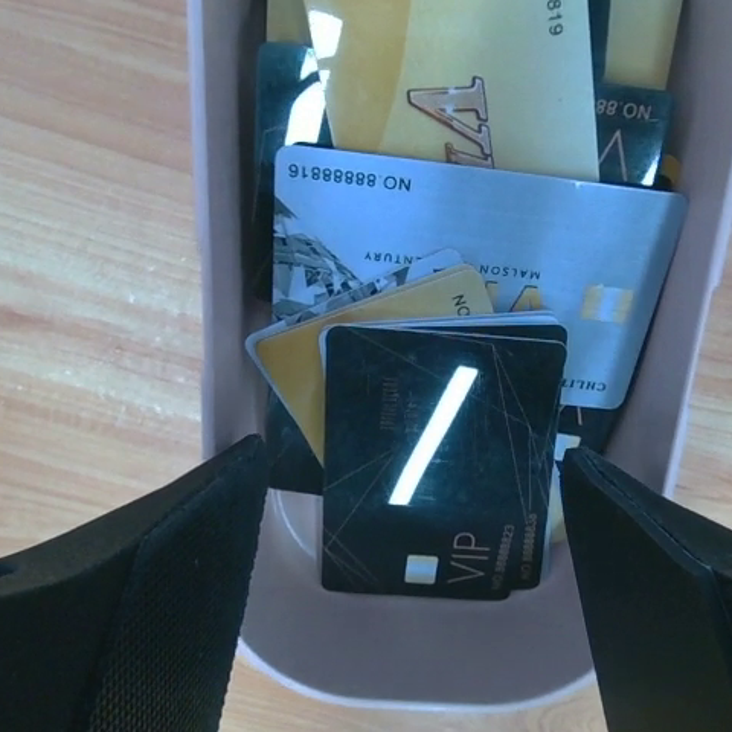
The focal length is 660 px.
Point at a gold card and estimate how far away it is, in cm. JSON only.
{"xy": [456, 77], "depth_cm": 13.1}
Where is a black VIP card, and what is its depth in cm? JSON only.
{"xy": [439, 397], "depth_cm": 15.6}
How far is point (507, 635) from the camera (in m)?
0.17
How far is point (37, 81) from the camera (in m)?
0.15
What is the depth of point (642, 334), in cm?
14.9
